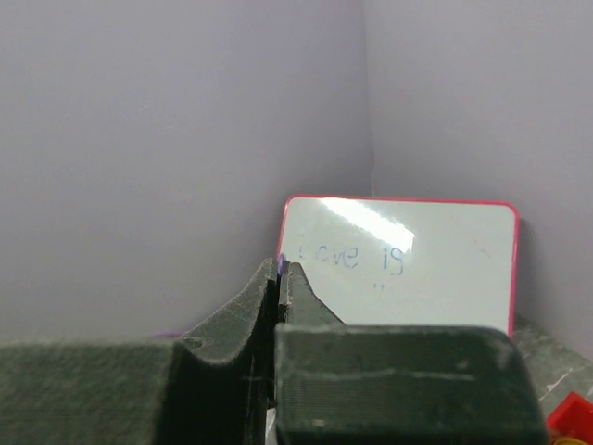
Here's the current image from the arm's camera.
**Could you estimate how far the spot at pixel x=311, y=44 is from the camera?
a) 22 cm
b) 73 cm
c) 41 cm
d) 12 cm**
b

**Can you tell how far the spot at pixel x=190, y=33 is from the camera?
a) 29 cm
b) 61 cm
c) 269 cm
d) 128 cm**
b

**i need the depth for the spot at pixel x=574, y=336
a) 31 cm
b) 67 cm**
b

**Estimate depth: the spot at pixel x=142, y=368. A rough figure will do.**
3 cm.

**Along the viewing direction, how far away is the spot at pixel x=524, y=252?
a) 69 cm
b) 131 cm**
a

